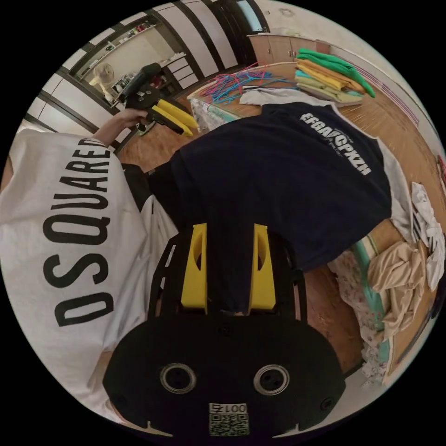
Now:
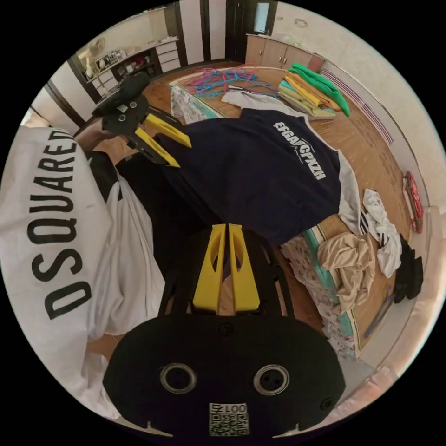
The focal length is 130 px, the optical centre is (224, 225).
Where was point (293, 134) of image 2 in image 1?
[325, 125]
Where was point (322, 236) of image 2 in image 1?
[374, 250]
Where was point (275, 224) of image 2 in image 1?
[316, 239]
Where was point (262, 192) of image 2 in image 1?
[297, 198]
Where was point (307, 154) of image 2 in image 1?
[345, 146]
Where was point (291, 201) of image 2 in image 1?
[335, 207]
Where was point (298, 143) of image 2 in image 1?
[331, 135]
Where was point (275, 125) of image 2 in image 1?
[302, 118]
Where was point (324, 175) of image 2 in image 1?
[369, 170]
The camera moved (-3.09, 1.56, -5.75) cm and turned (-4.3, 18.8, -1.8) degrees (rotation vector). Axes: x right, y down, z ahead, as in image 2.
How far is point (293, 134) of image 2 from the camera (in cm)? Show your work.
Same point in image 1: (325, 125)
Lens distortion: too large to triangulate
Depth ≈ 38.6 cm
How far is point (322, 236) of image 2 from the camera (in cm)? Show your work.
Same point in image 1: (374, 250)
Lens distortion: too large to triangulate
Depth ≈ 34.7 cm
